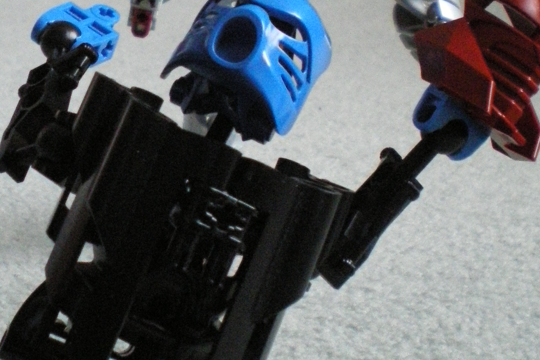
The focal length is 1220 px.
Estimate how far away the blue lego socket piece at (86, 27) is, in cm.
30.1
